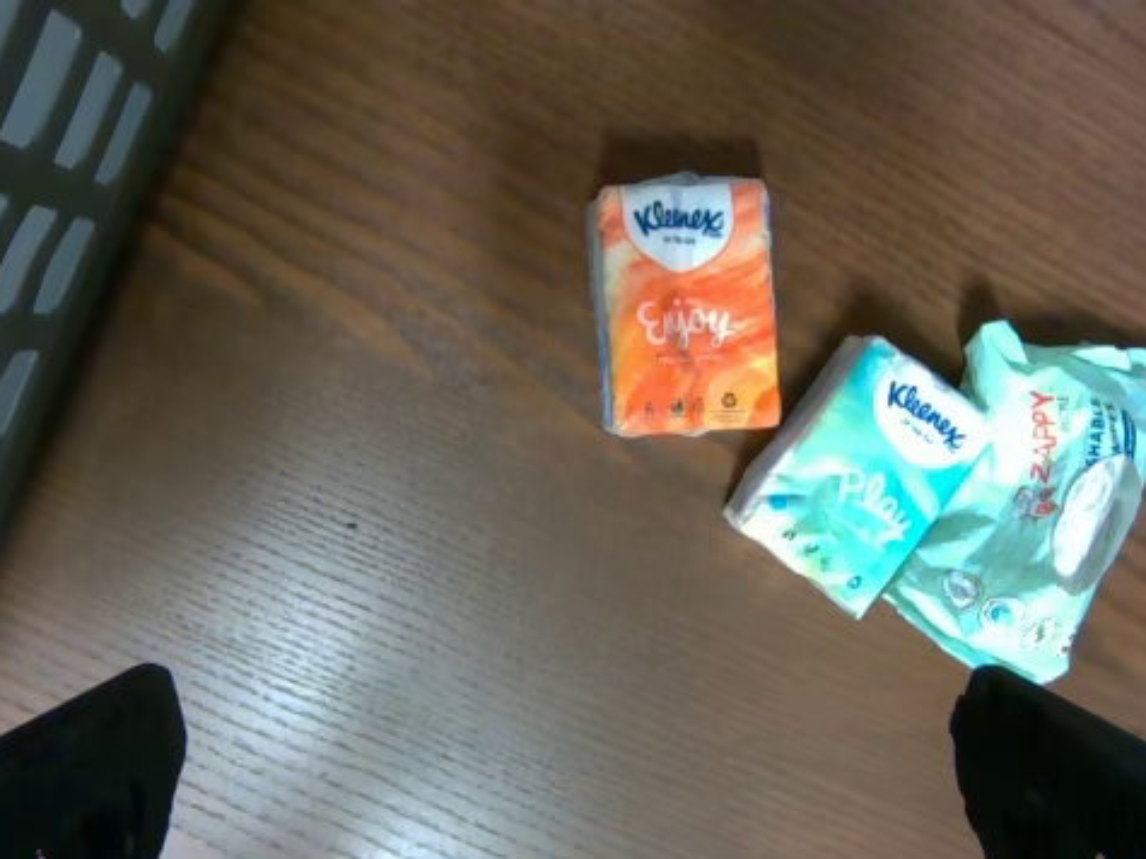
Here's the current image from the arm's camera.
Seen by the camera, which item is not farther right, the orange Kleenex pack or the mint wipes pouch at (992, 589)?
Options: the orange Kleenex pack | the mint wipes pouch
the orange Kleenex pack
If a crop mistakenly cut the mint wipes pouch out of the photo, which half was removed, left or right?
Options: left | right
right
